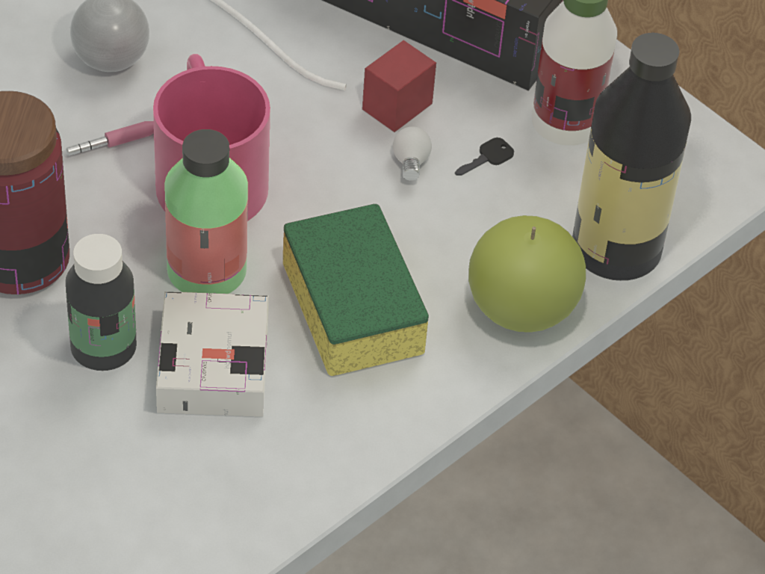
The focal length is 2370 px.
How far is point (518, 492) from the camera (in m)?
2.52
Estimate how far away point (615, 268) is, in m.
1.60
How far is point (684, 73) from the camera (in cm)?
218.4
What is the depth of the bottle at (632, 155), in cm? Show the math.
True span ≈ 6.1 cm
Edges: (588, 146), (681, 166)
Span in pixels = √((681 − 588)² + (166 − 146)²) = 95 px
Distance from the camera = focal length × true span / span in pixels = 2370 × 6.1 / 95 = 152.2 cm
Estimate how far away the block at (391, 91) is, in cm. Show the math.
True span ≈ 6.3 cm
Edges: (365, 111), (433, 60)
Span in pixels = √((433 − 365)² + (111 − 60)²) = 85 px
Distance from the camera = focal length × true span / span in pixels = 2370 × 6.3 / 85 = 175.7 cm
